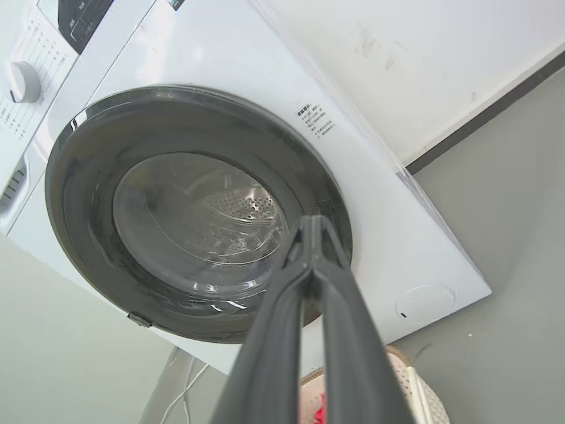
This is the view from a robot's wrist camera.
the white dial width, estimated (centimetres) = 3.9
